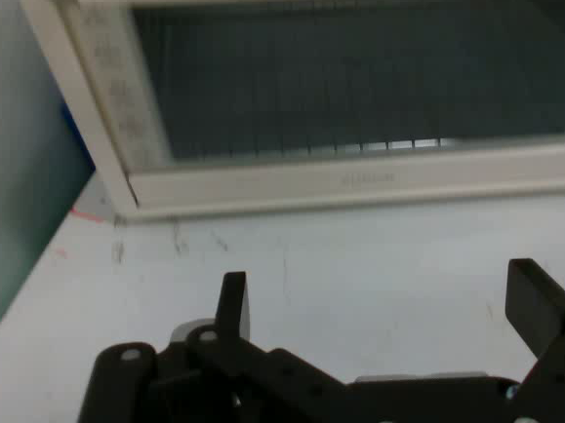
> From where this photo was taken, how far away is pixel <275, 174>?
Somewhere near 0.463 m.
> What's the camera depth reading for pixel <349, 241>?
0.462 m from the camera.
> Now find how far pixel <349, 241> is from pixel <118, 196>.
Looks like 0.185 m.
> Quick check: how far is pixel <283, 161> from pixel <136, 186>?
Around 0.117 m, point to point.
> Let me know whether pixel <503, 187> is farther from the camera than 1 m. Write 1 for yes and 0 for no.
0
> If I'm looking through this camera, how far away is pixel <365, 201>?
Pixel <365, 201> sits about 0.486 m away.
